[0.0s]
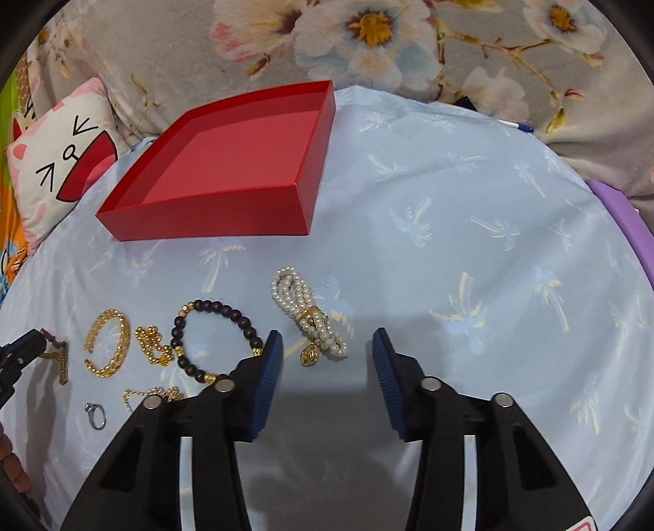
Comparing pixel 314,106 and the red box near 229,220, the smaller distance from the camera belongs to the red box near 229,220.
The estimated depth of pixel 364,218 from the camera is 20 centimetres.
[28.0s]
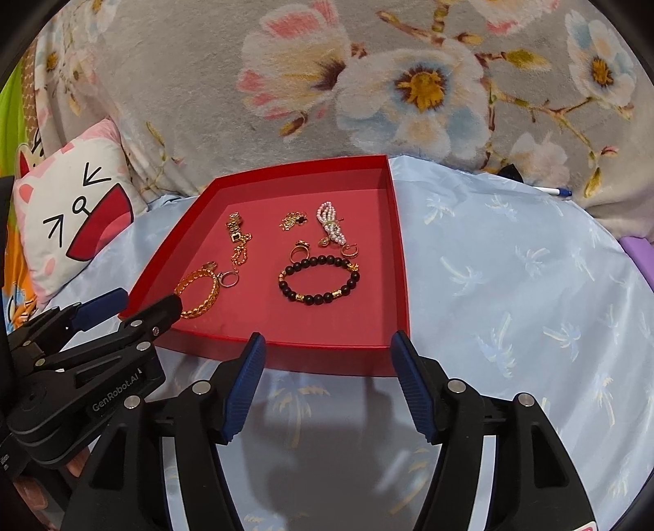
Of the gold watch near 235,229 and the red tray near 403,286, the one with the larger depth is the gold watch.
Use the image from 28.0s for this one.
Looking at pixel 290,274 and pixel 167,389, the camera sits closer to pixel 167,389.
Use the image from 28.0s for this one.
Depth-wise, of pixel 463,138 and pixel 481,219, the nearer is pixel 481,219.
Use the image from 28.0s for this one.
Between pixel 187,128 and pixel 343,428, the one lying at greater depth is pixel 187,128.
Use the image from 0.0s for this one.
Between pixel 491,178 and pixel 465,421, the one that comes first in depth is pixel 465,421.
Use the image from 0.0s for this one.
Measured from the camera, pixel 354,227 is 19 centimetres away.
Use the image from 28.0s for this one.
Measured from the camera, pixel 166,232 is 35 centimetres away.
